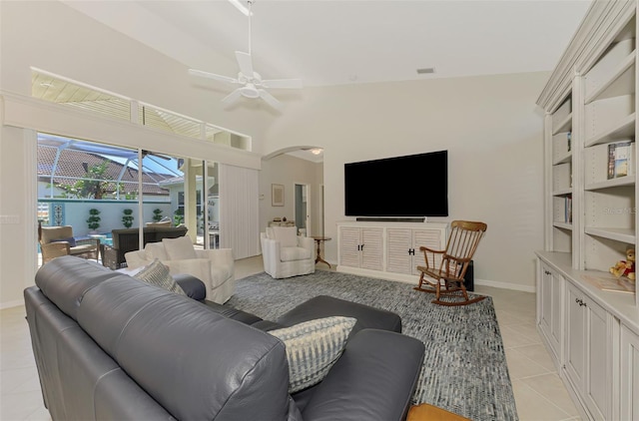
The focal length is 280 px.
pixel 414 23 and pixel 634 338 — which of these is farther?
pixel 414 23

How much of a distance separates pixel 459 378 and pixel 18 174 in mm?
5036

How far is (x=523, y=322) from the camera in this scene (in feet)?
9.43

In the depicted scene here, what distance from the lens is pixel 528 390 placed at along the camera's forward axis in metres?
1.83

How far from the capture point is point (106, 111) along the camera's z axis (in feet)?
13.8

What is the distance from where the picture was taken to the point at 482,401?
1689 mm

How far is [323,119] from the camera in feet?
19.1

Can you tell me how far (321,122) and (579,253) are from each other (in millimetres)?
4792

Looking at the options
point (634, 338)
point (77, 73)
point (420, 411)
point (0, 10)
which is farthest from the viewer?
point (77, 73)

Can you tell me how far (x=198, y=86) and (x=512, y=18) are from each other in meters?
5.02

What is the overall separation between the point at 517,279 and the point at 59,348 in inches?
195

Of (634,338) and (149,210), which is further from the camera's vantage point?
(149,210)

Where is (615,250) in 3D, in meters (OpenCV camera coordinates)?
(2.02, 0.28, 1.92)

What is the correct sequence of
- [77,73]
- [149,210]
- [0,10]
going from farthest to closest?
1. [149,210]
2. [77,73]
3. [0,10]

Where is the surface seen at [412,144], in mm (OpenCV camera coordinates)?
(1622, -1154, 4895)

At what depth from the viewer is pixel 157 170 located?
497 cm

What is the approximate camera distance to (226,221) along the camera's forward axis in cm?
618

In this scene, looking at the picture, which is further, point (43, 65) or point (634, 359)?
point (43, 65)

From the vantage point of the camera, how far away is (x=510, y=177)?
4133mm

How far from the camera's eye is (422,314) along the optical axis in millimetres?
3033

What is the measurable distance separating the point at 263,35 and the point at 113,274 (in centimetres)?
413

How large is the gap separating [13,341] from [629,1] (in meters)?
4.81

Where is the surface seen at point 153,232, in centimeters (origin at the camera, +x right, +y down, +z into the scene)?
(-289, 39, 489)
